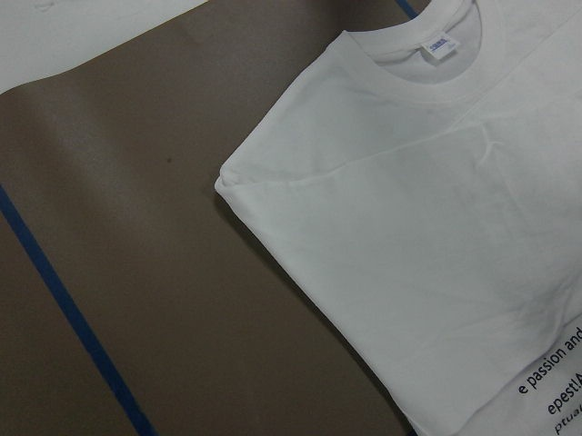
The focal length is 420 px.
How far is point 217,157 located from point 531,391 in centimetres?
30.9

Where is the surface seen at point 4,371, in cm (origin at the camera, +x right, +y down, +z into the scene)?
(-20.1, 10.6, 29.4)

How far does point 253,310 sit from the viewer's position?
323mm

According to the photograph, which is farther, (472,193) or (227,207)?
(472,193)

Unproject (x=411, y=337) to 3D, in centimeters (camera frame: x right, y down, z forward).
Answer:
(9.3, 9.0, 32.7)

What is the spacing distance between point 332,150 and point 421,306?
14.9 cm

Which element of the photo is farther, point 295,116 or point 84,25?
point 84,25

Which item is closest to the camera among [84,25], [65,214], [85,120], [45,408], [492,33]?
[45,408]

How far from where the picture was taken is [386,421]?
31.2 centimetres

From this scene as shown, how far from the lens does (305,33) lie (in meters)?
0.397

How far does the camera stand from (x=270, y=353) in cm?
31.6

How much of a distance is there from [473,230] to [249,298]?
0.642 feet

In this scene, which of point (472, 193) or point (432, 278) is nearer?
point (432, 278)

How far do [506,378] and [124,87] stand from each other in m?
0.390

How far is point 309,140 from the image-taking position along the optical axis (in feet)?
1.200

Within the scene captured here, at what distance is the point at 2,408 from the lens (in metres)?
0.288

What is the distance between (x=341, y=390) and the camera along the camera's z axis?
31.4 centimetres

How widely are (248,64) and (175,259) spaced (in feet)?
0.613

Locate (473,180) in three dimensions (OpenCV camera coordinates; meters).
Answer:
(0.159, -0.035, 0.371)

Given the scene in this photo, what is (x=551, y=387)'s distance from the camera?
0.325 metres

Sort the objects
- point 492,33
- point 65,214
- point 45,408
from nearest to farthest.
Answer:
point 45,408
point 65,214
point 492,33

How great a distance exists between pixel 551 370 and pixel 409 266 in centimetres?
13.5

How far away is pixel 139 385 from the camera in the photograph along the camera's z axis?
0.986 feet
